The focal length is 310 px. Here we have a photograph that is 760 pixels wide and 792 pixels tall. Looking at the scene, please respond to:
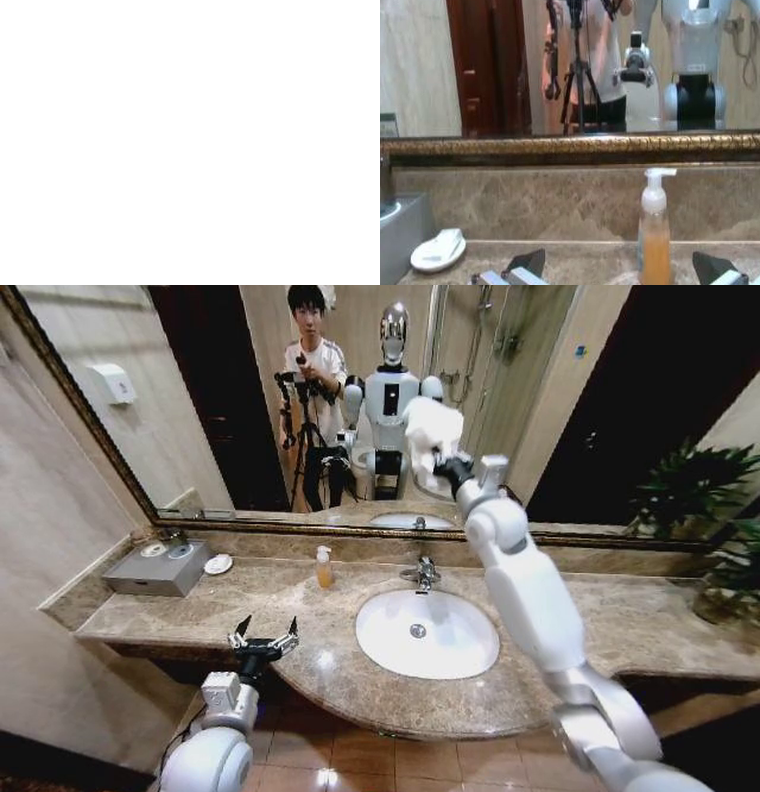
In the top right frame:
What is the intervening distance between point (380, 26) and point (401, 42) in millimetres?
78

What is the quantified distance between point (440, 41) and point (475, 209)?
0.687 m

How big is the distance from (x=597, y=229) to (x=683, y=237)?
0.563 ft

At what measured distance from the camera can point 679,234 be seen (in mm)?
593

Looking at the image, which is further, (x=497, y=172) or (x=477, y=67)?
(x=477, y=67)

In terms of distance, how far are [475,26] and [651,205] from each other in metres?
1.694

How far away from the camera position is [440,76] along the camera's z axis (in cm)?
117.4

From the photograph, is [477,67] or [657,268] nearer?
[657,268]

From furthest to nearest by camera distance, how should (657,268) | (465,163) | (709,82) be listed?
(709,82), (465,163), (657,268)

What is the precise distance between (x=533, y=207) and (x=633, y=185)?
20.6 cm

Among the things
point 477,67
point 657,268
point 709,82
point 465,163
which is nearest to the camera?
point 657,268

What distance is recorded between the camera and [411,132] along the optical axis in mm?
1021

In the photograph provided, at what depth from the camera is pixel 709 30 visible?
0.924 metres

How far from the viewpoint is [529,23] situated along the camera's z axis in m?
1.975

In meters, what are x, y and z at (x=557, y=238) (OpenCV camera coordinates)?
(-0.025, 0.147, 0.641)

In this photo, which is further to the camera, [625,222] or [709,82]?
[709,82]

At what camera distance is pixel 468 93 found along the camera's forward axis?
1.975m

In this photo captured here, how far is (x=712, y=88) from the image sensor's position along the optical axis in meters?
0.956

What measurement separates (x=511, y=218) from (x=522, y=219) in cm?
2.4

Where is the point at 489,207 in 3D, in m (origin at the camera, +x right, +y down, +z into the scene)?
(-0.163, 0.101, 0.662)

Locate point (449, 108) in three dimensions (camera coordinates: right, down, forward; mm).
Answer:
(-444, -93, 1222)

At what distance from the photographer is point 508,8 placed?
6.224ft

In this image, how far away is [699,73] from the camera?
965 millimetres
